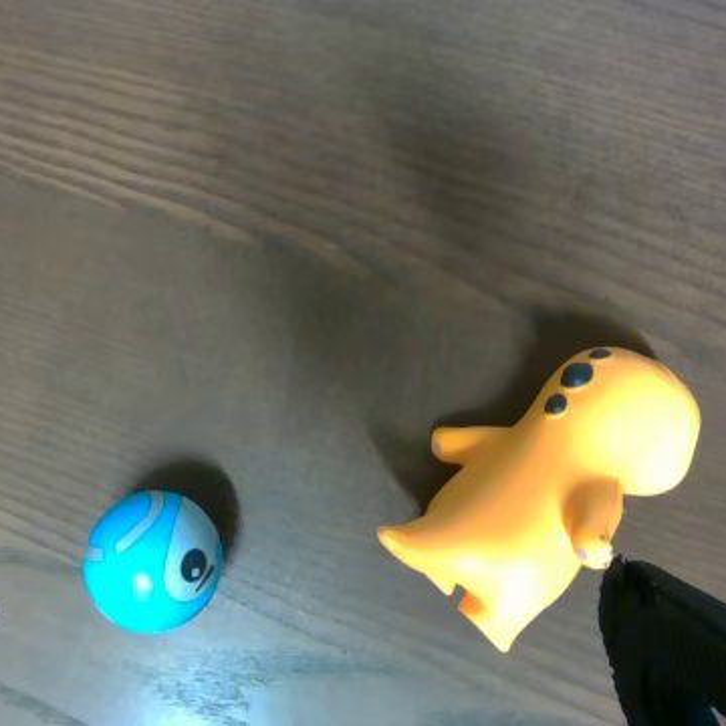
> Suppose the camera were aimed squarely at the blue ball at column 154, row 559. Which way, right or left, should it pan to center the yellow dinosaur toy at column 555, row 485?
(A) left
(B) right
(B)
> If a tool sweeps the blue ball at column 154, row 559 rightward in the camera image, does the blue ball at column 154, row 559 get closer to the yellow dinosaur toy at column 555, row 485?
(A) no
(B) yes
(B)
